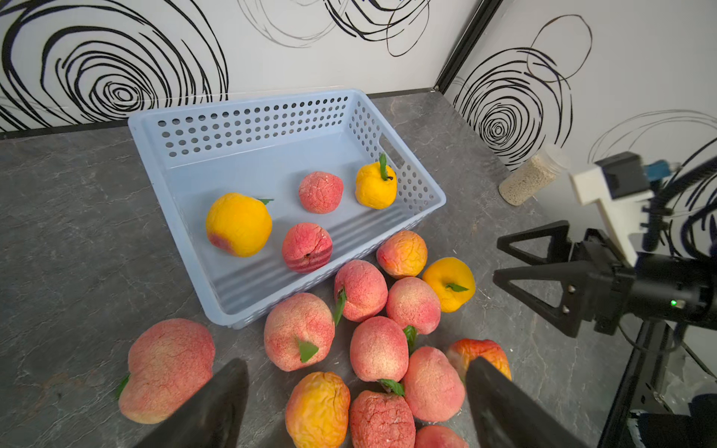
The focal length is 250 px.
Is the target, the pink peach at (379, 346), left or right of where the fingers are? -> right
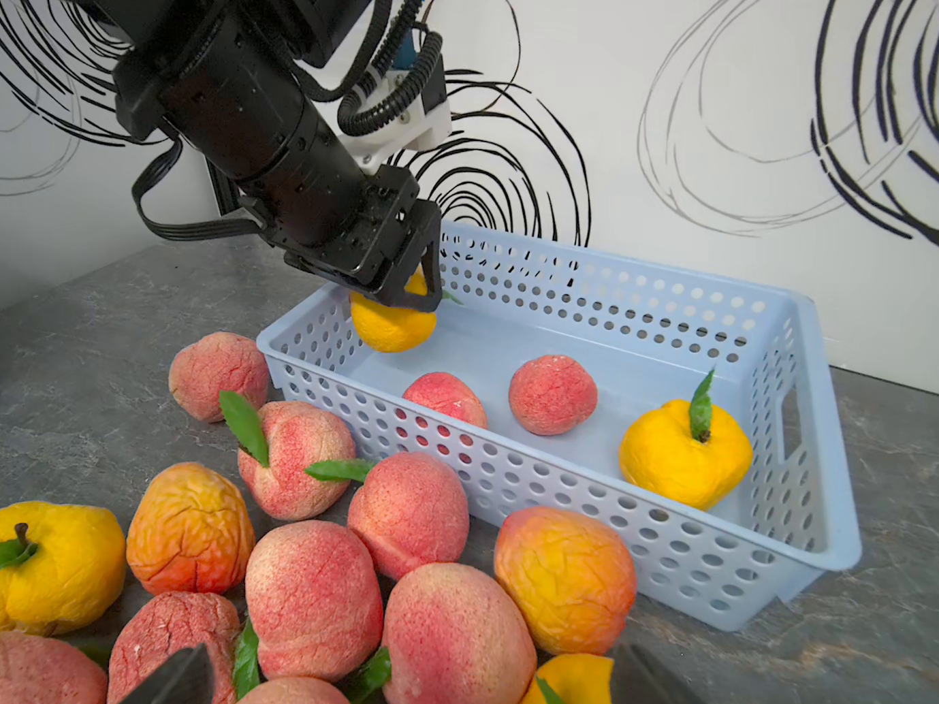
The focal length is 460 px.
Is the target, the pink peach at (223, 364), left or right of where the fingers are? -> left
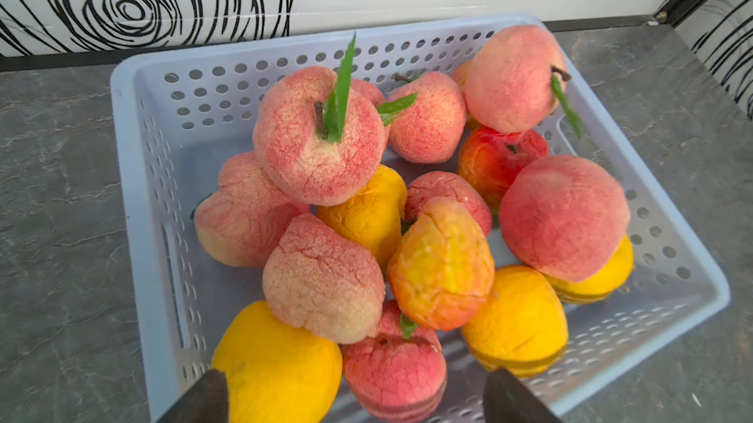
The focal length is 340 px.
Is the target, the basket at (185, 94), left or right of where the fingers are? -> left
